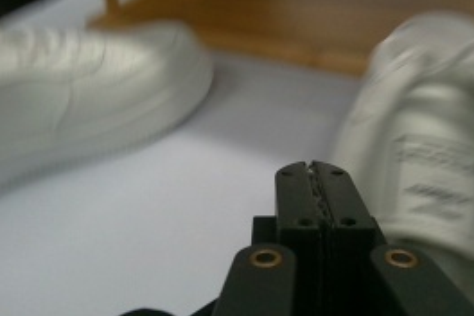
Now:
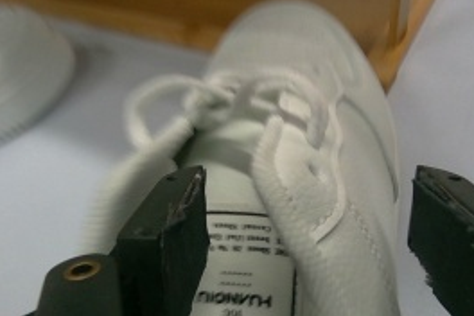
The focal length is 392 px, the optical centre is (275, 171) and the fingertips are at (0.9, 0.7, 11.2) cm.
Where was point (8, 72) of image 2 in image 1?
[170, 77]
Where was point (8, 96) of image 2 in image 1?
[166, 98]
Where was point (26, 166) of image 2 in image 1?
[179, 161]
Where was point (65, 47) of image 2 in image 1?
[209, 62]
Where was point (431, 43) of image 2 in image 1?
out of view
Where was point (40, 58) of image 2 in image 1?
[194, 68]
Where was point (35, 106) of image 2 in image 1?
[183, 111]
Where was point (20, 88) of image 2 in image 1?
[175, 93]
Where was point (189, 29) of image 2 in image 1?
[316, 52]
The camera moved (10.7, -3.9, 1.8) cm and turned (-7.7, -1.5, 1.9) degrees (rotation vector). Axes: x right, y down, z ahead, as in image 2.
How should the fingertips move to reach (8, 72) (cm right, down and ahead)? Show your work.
In image 1: (170, 77)
Lens distortion: small
Without the rotation = (170, 77) rotated by (7.7, 1.5, -1.9) degrees = (173, 24)
Disparity in x = 173 − 8 = 165 px
Pixels from centre = 173 − 275 = -102 px
Depth = (focal length × move right − pixels from centre × move ahead) ÷ disparity = (392 × 10.7 − (-102) × 1.8) ÷ 165 = (4194.4 − (-183.6)) ÷ 165 = 4378 ÷ 165 = 26.5 cm
Right of the camera ≈ -18.3 cm
Down from the camera ≈ -6.8 cm
From the fingertips = (right, down, depth) − fingertips = (-18.3, -6.8, 26.5) − (0.9, 0.7, 11.2) = (-19.2, -7.5, 15.3) cm
Would the fingertips close on that exact spot? no
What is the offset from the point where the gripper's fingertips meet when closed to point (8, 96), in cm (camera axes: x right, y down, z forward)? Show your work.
In image 1: (166, 98)
Lens distortion: small
Without the rotation = (166, 98) rotated by (7.7, 1.5, -1.9) degrees = (170, 46)
Disparity in x = 170 − 8 = 162 px
Pixels from centre = 170 − 275 = -105 px
Depth = (focal length × move right − pixels from centre × move ahead) ÷ disparity = (392 × 10.7 − (-105) × 1.8) ÷ 162 = (4194.4 − (-189)) ÷ 162 = 4383.4 ÷ 162 = 27.1 cm
Right of the camera ≈ -18.8 cm
Down from the camera ≈ -5.3 cm
From the fingertips = (right, down, depth) − fingertips = (-18.8, -5.3, 27.1) − (0.9, 0.7, 11.2) = (-19.7, -6.0, 15.9) cm
Would the fingertips close on that exact spot? no
